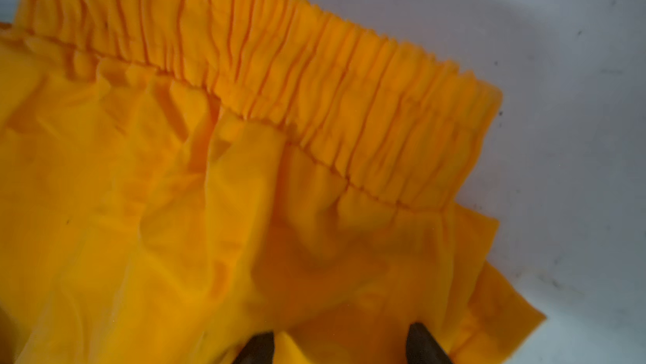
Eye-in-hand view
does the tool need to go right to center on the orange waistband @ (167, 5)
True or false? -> False.
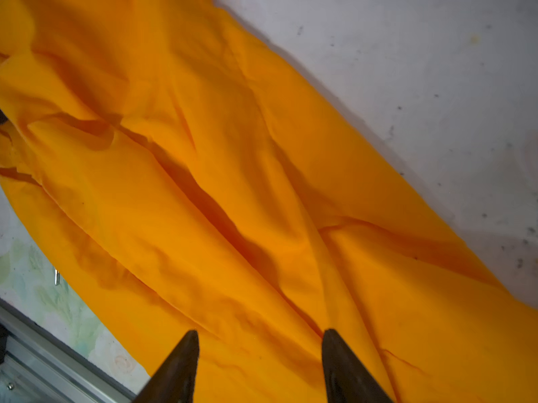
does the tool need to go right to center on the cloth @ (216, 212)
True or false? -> False.
